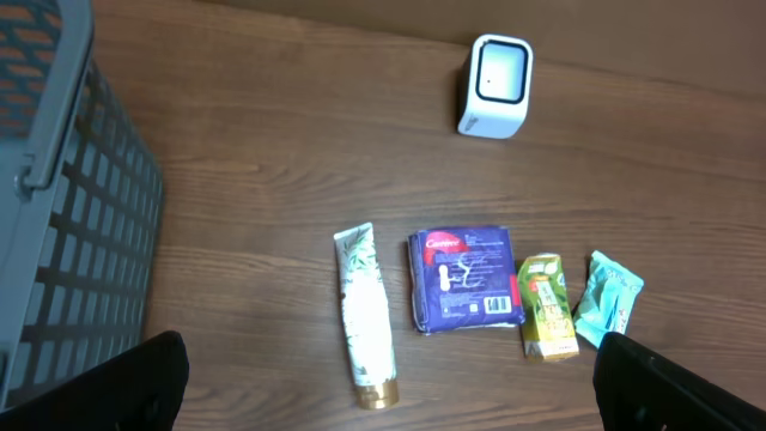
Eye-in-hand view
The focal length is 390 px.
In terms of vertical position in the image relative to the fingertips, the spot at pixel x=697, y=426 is further down.
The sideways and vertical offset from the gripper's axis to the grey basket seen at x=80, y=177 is 217 mm left and 23 mm down.
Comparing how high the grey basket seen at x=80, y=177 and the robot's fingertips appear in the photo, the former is higher.
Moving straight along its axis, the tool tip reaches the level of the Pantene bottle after 299 mm.
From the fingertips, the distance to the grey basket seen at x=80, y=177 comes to 287 mm.
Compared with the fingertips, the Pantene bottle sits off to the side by 26 mm left.
